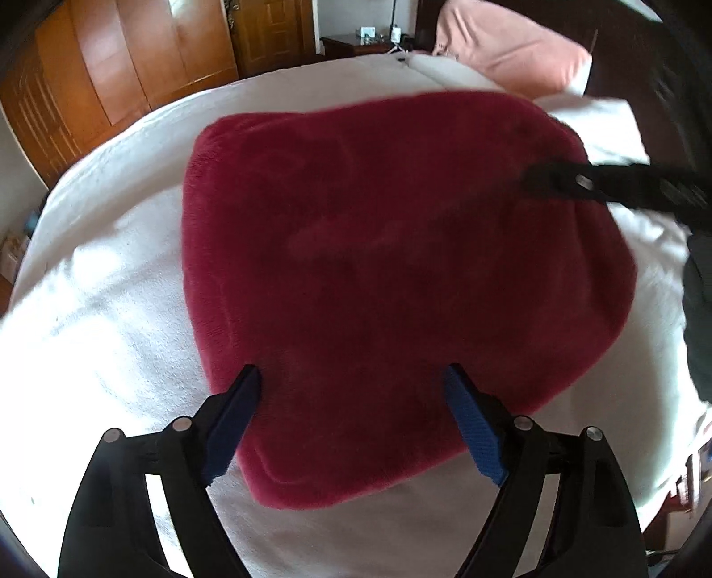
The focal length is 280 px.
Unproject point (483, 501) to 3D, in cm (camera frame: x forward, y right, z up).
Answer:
(11.9, 8.1, -13.4)

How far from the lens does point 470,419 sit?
0.08 metres

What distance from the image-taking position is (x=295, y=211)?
12.4cm

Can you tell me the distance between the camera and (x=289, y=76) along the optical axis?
2.554 ft

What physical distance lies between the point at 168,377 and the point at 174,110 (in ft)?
3.60

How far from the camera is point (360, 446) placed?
0.318 ft

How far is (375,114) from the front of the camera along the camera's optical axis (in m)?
0.13

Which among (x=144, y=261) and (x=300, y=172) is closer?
(x=300, y=172)

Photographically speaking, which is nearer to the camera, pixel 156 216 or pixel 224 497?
pixel 224 497

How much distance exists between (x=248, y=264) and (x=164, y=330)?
9.8 cm

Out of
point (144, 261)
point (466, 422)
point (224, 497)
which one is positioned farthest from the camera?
point (144, 261)

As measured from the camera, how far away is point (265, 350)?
0.355 feet

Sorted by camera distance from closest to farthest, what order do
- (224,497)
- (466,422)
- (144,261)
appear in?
(466,422), (224,497), (144,261)

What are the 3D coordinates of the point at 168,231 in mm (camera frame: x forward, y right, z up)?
(188, -159, 50)

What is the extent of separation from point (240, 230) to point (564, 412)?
235 mm

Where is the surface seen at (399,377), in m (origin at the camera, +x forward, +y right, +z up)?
(0.106, 0.018, -0.036)

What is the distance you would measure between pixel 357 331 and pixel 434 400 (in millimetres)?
44

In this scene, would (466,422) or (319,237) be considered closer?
(466,422)

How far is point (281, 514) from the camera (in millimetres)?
114

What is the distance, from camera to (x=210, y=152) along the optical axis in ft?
0.43

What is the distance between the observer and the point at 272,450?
0.314 ft

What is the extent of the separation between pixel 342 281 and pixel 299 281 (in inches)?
0.74

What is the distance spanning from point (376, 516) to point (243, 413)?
0.11 m
